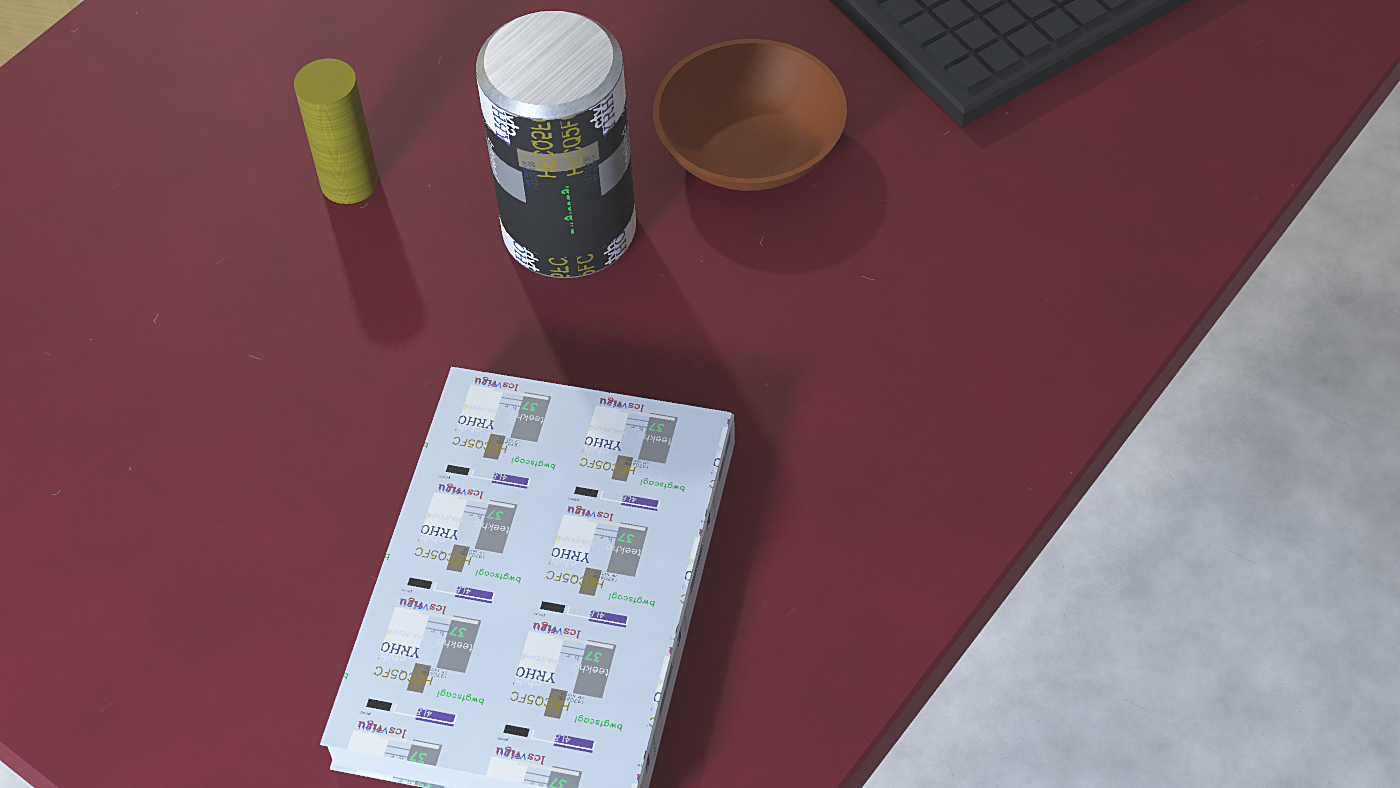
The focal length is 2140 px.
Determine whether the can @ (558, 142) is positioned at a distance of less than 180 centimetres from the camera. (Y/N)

Y.

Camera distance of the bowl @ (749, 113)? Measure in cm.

Approx. 109 centimetres.

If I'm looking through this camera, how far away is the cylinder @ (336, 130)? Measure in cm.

Approx. 103 centimetres.

